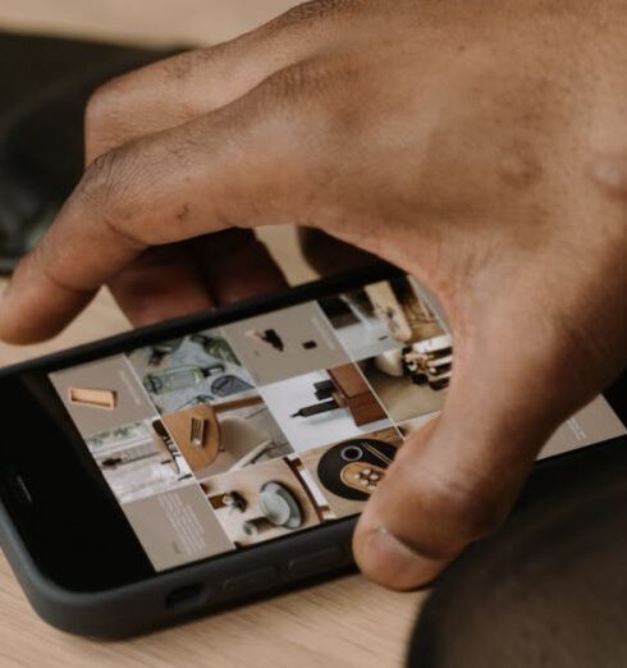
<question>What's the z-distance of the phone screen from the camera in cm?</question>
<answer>~38.9 centimetres</answer>
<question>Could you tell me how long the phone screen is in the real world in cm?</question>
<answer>~9.6 centimetres</answer>
